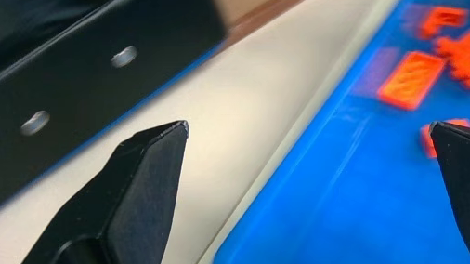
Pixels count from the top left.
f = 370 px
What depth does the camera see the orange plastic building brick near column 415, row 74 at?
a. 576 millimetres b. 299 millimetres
b.
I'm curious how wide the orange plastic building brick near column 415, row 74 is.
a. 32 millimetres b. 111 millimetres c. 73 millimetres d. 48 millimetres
a.
